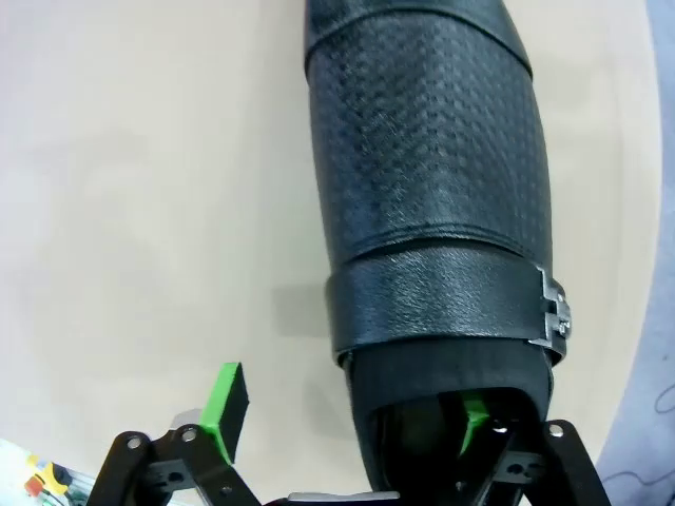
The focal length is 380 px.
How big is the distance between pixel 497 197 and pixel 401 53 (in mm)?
52

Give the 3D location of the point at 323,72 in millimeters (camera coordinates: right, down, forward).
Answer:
(-4, -61, 115)

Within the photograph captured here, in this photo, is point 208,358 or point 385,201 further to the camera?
point 208,358

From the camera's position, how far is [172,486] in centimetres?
9.1

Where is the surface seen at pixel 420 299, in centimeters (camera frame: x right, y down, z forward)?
(2.1, 1.0, 9.4)

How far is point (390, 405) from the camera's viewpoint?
94 mm

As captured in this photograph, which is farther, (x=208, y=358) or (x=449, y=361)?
(x=208, y=358)

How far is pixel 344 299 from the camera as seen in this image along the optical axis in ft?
0.345

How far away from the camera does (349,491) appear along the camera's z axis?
0.239 m

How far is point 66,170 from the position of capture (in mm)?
183

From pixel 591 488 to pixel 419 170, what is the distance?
98mm

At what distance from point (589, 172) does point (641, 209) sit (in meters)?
0.039

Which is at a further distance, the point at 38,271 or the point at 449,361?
the point at 38,271

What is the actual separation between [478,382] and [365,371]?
30 mm

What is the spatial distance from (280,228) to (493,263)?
0.108m

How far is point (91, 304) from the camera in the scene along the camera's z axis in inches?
8.41

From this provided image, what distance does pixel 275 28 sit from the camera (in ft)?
0.477

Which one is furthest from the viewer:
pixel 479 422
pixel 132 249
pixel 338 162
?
pixel 132 249

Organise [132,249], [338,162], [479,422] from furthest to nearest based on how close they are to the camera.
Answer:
[132,249] > [338,162] > [479,422]

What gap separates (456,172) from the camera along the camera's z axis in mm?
101

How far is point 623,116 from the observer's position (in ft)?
0.439

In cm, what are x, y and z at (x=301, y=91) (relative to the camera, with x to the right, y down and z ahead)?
(-1.5, -7.3, 15.4)

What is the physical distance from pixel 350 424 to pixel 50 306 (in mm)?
226
